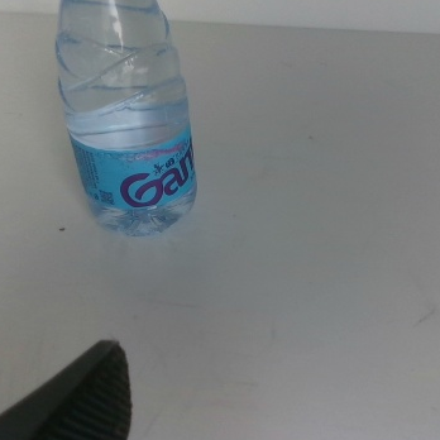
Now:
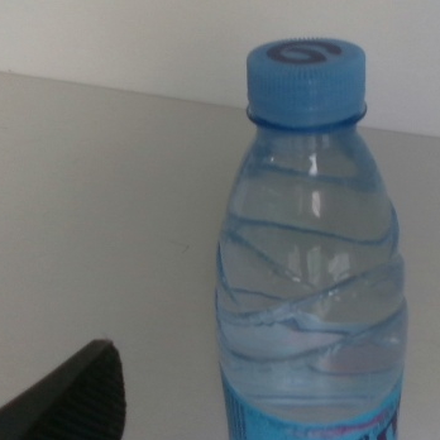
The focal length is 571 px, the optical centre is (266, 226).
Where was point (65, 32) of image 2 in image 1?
out of view
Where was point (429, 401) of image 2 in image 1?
[220, 170]
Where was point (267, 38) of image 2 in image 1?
out of view
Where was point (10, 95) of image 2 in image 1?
out of view
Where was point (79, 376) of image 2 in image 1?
on the gripper
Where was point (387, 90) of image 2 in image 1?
out of view
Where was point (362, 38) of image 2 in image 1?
out of view
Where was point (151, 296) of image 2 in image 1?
out of view
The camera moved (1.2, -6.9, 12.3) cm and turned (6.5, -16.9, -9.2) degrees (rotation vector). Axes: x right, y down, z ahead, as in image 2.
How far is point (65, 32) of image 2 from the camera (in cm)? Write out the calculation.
Match in image 1: out of view, so can't triangulate
Depth ≈ 59.7 cm
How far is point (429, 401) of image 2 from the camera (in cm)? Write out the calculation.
Match in image 1: (220, 170)
Lens distortion: small
Corrected for the turn = (220, 170) rotated by (-6.5, 16.9, 9.2) degrees = (394, 242)
Parallax in y = 242 - 401 = -159 px
Pixels from centre = 242 - 226 = 16 px
Depth = (focal length · move down - pixels from centre · move ahead) / parallax = (571 · (-6.9) - 16 · 12.3) / (-159) = (-3939.9 - 196.8) / (-159) = -4136.7 / (-159) = 26.0 cm
